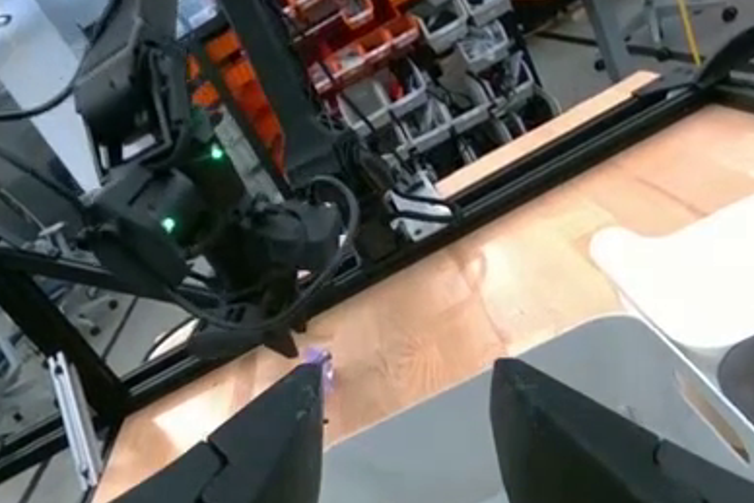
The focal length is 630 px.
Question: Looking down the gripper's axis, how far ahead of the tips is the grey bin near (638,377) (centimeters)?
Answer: Approximately 18.9 centimeters.

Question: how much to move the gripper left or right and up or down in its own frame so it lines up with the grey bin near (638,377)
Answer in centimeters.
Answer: 14.1 centimeters right / 10.7 centimeters down.

